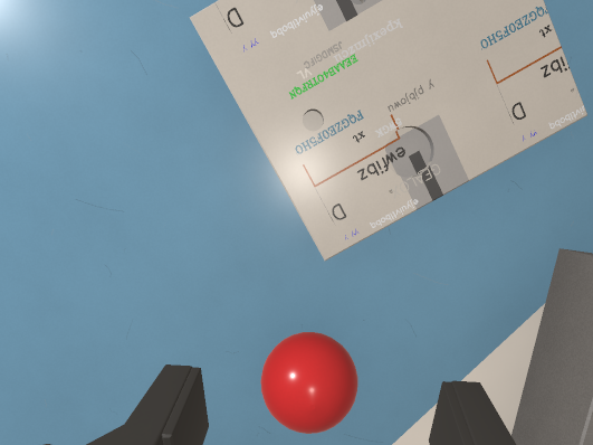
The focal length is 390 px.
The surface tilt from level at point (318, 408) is 8 degrees.
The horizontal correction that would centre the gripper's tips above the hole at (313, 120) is 8.3 centimeters.
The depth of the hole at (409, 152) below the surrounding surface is 0.3 centimeters.
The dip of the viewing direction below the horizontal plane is 85 degrees.
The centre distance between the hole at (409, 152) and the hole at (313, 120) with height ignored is 3.8 centimeters.
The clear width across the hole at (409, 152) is 1.9 centimeters.
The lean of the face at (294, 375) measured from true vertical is 51 degrees.
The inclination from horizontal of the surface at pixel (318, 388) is 21 degrees.
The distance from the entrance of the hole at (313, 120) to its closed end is 0.3 centimeters.
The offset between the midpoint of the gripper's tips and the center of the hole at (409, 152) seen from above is 8.1 centimeters.
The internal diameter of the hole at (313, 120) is 0.8 centimeters.
